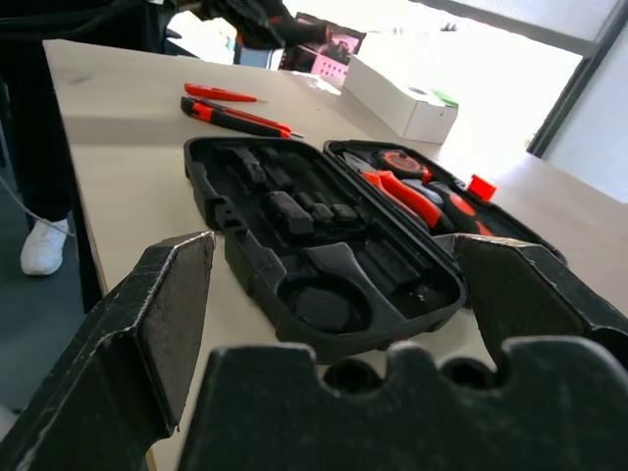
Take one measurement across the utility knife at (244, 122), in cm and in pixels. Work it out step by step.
Actual size: about 13.3 cm
Opposite edges: (181, 104), (290, 136)
Apparent size = sqrt((290 - 181)^2 + (136 - 104)^2) = 114 px
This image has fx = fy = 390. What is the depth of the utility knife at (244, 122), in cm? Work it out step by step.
Depth = focal length * actual size / apparent size = 390 * 13.3 / 114 = 45.5 cm
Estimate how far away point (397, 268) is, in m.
0.287
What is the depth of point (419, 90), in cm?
66.6
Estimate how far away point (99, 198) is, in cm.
29.2
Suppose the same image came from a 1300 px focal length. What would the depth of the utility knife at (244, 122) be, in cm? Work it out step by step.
Depth = focal length * actual size / apparent size = 1300 * 13.3 / 114 = 151.7 cm
